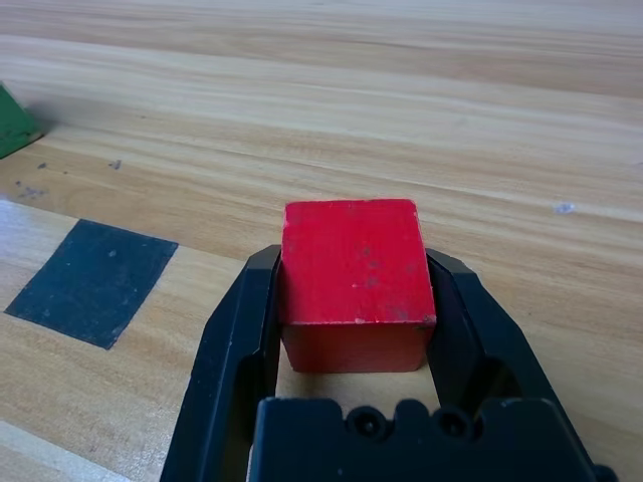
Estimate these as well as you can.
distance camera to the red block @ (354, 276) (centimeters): 10.8
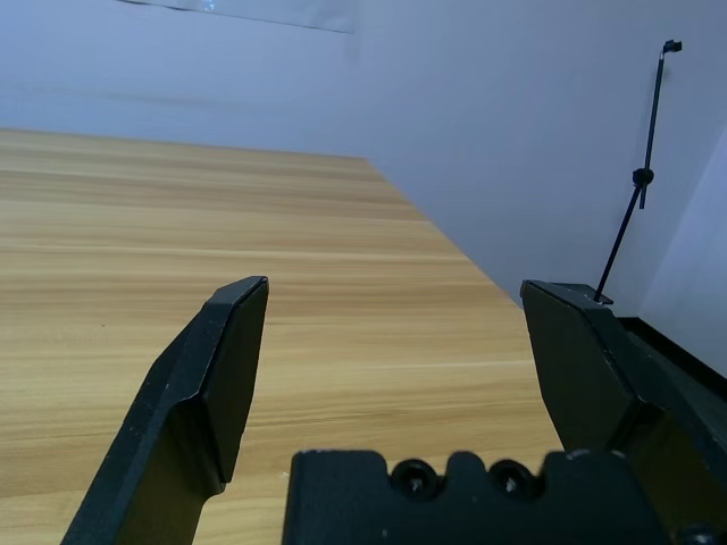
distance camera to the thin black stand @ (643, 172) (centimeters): 148.0
